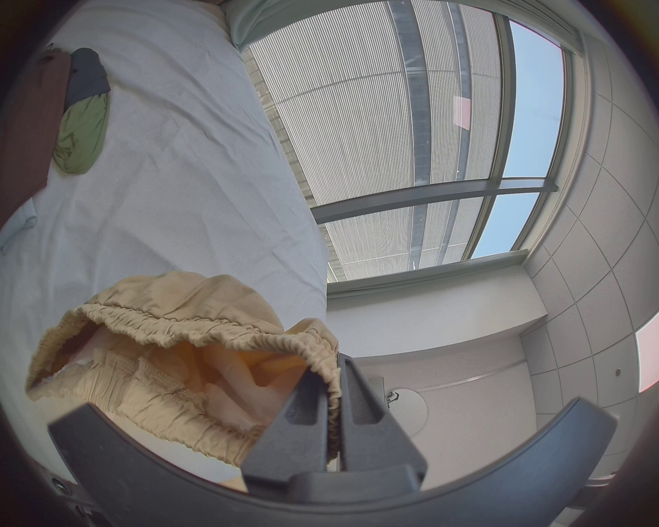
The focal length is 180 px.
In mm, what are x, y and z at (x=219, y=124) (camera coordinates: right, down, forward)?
(-367, -464, 436)

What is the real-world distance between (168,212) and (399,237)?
170.8cm

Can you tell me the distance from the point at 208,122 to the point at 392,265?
6.497ft

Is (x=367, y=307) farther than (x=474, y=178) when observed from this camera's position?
Yes

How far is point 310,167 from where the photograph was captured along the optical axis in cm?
119.8

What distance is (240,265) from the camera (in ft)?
1.67

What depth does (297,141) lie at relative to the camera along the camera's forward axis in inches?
40.82

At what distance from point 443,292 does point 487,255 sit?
0.80 meters

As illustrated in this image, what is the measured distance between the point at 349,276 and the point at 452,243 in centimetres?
124.3

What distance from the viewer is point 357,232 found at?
5.245 ft

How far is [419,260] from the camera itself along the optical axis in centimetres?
192.3

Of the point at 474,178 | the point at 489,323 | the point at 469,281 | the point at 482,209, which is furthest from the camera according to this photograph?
the point at 469,281

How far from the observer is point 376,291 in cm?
206.0

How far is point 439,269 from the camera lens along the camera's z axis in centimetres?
184.4

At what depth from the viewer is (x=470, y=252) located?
1.77 meters

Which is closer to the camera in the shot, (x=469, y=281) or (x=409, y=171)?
(x=409, y=171)

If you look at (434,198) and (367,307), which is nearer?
(434,198)

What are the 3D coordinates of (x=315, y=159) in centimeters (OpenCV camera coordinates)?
(-9.8, -74.0, 114.6)

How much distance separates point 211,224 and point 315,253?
2.927 ft

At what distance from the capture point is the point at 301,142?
1.04 m

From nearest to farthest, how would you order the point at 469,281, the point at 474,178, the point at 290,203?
the point at 290,203 → the point at 474,178 → the point at 469,281

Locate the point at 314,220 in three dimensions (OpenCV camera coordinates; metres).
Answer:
(-0.116, -0.346, 1.391)

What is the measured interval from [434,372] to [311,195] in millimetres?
2603
